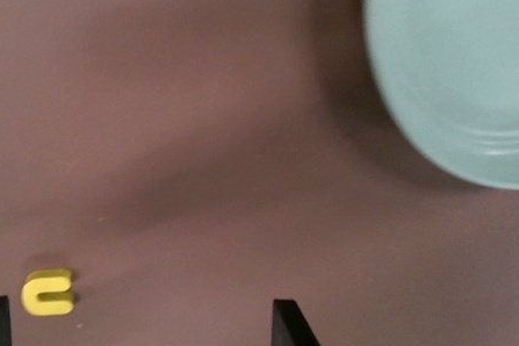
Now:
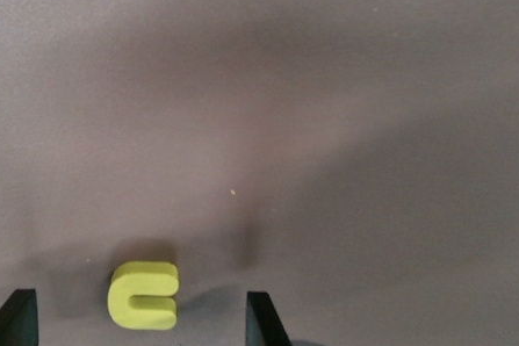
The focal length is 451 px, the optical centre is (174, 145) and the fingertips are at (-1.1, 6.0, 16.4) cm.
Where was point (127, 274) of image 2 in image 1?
[34, 279]
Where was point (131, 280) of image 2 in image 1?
[38, 283]
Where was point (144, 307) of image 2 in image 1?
[48, 300]
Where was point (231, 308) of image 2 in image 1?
[115, 294]
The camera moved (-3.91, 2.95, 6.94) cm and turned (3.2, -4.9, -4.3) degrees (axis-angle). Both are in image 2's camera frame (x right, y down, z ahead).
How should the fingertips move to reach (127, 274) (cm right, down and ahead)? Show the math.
Same point in image 1: (34, 279)
Lens distortion: small
Corrected for the turn = (34, 279) rotated by (-3.2, 4.9, 4.3) degrees = (63, 294)
Disparity in x = 63 - 127 = -64 px
Pixels from centre = 63 - 174 = -111 px
Depth = (focal length * move right - pixels from centre * move ahead) / disparity = (451 * (-3.91) - (-111) * 6.94) / (-64) = (-1763.41 - (-770.34)) / (-64) = -993.07 / (-64) = 15.5 cm
Right of the camera = (x - centre x) * depth / focal length = (127 - 174) * 15.5 / 451 = -1.6 cm
Down from the camera = (y - centre y) * depth / focal length = (274 - 145) * 15.5 / 451 = 4.4 cm
Offset = (right, down, depth) - fingertips = (-1.6, 4.4, 15.5) - (-1.1, 6.0, 16.4) = (-0.5, -1.6, -0.9) cm
Would closing now pinch that exact spot? maybe
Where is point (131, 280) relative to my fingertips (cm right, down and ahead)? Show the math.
Same point in image 1: (38, 283)
Lens distortion: small
Corrected for the turn = (38, 283) rotated by (-3.2, 4.9, 4.3) degrees = (66, 298)
Disparity in x = 66 - 131 = -65 px
Pixels from centre = 66 - 174 = -108 px
Depth = (focal length * move right - pixels from centre * move ahead) / disparity = (451 * (-3.91) - (-108) * 6.94) / (-65) = (-1763.41 - (-749.52)) / (-65) = -1013.89 / (-65) = 15.6 cm
Right of the camera = (x - centre x) * depth / focal length = (131 - 174) * 15.6 / 451 = -1.5 cm
Down from the camera = (y - centre y) * depth / focal length = (280 - 145) * 15.6 / 451 = 4.7 cm
Offset = (right, down, depth) - fingertips = (-1.5, 4.7, 15.6) - (-1.1, 6.0, 16.4) = (-0.4, -1.3, -0.8) cm
Would closing now pinch that exact spot? maybe
